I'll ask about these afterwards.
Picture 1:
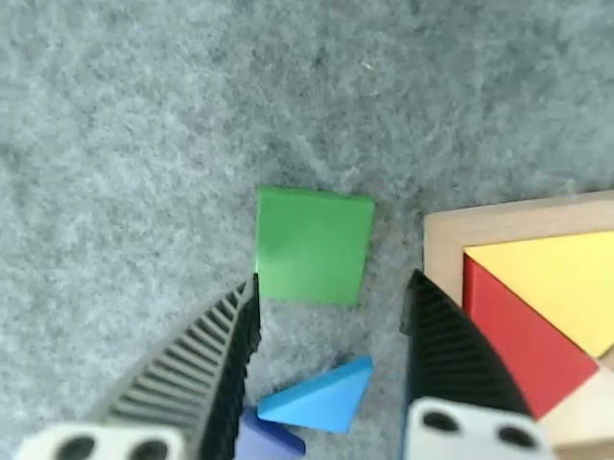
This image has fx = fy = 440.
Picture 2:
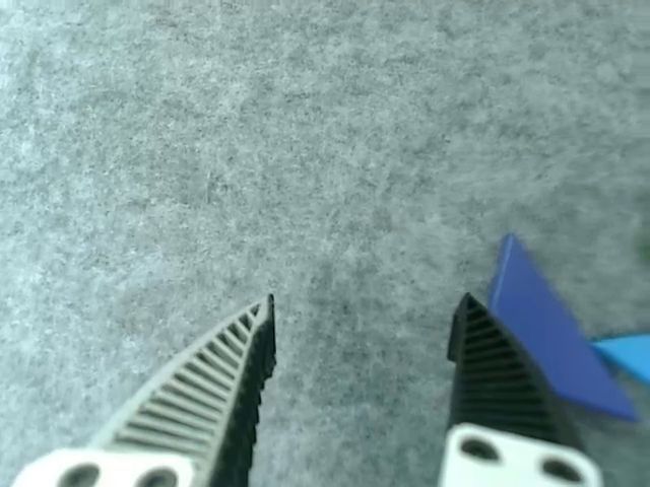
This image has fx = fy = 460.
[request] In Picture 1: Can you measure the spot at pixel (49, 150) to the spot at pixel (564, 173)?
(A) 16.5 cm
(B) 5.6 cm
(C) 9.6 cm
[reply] A
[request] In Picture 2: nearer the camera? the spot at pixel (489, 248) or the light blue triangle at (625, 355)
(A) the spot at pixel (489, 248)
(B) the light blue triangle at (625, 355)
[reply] B
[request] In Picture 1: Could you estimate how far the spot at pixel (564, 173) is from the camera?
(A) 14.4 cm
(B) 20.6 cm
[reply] A
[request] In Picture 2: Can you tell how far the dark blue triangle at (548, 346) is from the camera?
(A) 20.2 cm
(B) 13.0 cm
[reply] B
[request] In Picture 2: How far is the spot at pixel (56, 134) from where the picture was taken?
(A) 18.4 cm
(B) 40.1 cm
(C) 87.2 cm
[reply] A
